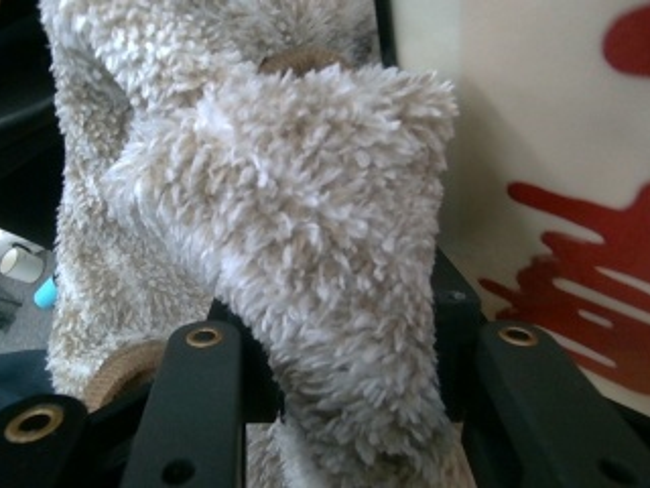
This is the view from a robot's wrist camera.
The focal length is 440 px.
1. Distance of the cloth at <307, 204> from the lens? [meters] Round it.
0.07 m
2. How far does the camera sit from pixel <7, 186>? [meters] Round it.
0.24 m
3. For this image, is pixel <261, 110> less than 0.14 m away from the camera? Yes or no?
yes
